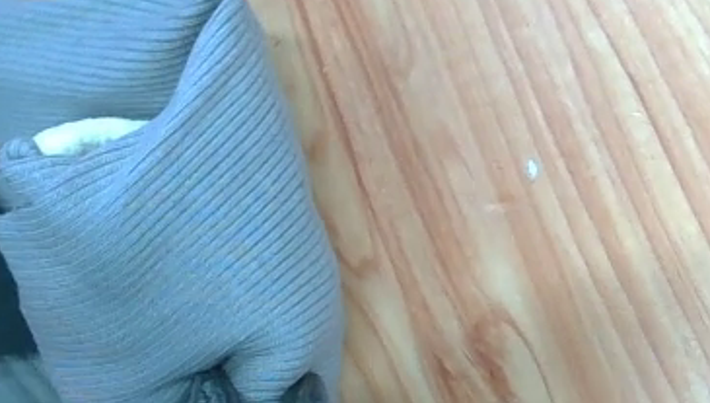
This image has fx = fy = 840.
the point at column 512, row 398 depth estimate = 151 millimetres
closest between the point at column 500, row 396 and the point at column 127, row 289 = the point at column 127, row 289
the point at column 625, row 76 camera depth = 145 millimetres
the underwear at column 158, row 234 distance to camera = 126 millimetres
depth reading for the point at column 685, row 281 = 143 millimetres
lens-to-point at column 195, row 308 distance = 127 millimetres
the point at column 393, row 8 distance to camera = 156 millimetres
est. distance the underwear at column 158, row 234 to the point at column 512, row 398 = 70 millimetres
